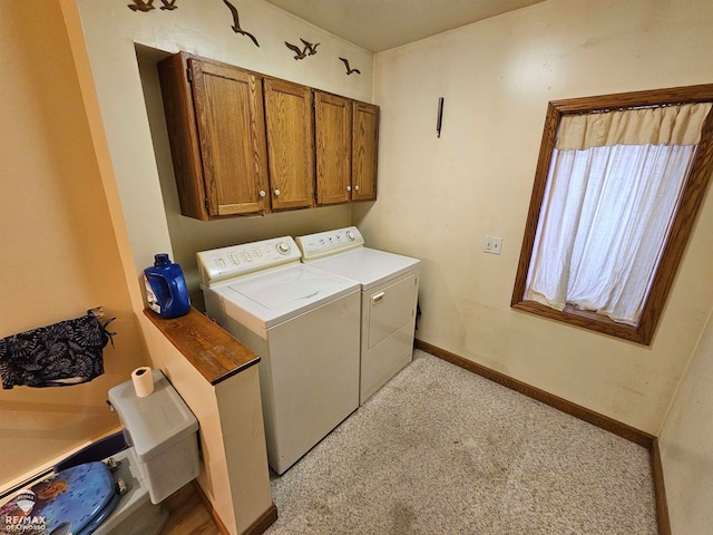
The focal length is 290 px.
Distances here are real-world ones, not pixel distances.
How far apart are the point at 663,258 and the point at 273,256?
2130 mm

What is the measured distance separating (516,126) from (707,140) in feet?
2.66

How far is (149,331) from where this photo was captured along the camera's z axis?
1464mm

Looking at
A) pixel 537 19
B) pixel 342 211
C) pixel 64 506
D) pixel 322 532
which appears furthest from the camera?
pixel 342 211

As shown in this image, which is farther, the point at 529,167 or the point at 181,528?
the point at 529,167

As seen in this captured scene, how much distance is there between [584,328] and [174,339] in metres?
2.22

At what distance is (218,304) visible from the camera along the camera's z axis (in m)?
1.58

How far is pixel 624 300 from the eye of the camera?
166 cm

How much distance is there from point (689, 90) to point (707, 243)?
0.69m

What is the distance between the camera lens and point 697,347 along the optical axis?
146cm

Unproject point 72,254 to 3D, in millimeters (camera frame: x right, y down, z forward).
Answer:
(-1345, -61, 1389)

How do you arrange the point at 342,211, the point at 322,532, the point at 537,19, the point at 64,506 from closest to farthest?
the point at 64,506 → the point at 322,532 → the point at 537,19 → the point at 342,211

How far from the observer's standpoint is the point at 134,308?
5.19ft

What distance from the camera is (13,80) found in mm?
1154

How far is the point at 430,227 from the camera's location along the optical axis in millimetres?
2283

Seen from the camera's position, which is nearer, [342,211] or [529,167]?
[529,167]

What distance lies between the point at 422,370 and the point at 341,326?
3.56ft

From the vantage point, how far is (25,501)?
107cm

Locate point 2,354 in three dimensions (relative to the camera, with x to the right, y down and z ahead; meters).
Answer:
(-1.49, 0.37, 1.23)

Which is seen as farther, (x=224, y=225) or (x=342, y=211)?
(x=342, y=211)

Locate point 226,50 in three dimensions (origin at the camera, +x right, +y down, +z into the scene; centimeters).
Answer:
(-66, -110, 149)

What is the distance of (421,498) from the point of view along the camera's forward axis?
1.44m

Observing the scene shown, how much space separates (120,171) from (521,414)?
2.60m
